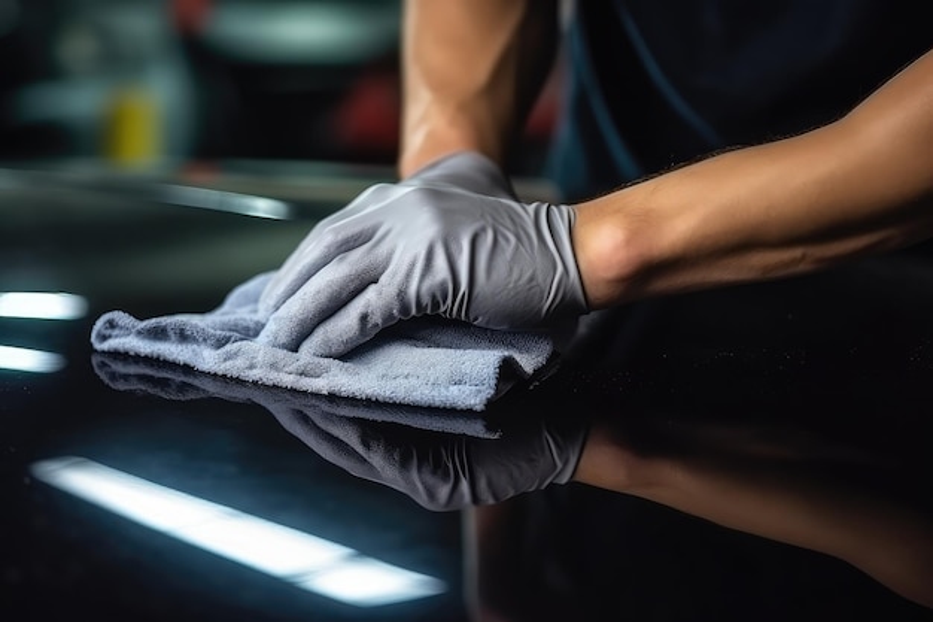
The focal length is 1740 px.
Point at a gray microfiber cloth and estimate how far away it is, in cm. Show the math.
Position in the image: (350, 375)
Opposite edges: (91, 330), (552, 366)
Size in the image = √((552 − 91)² + (366 − 330)²) = 462 px
Actual size ≈ 26.0 cm
Depth = focal length × actual size / size in the image = 1740 × 26.0 / 462 = 97.9 cm
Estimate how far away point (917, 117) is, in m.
0.96
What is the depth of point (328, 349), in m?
0.97
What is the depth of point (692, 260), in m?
1.01
